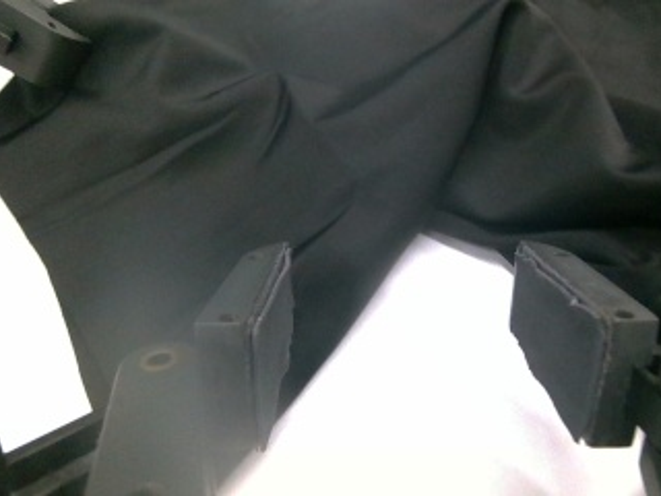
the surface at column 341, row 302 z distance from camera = 120mm
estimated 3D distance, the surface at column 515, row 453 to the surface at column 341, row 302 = 58mm
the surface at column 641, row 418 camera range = 61mm
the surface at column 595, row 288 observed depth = 71mm
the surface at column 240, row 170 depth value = 161mm
